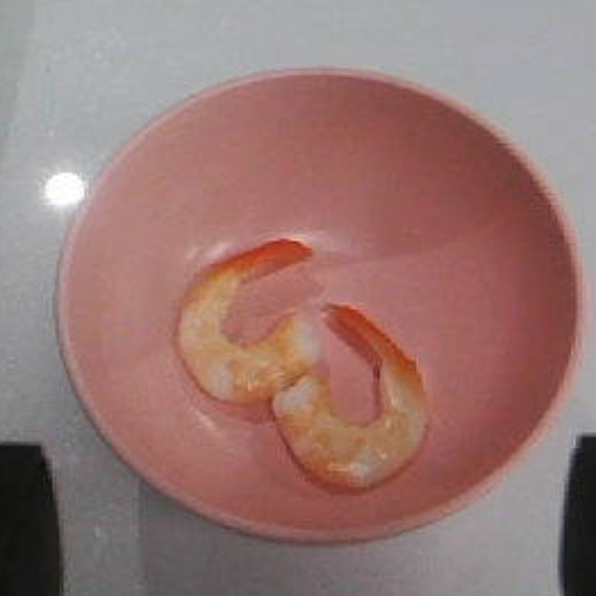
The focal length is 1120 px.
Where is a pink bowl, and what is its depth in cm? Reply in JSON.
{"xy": [437, 233], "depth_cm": 33.4}
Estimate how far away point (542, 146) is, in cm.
38.0
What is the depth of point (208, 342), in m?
0.330
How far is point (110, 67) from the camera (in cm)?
39.7
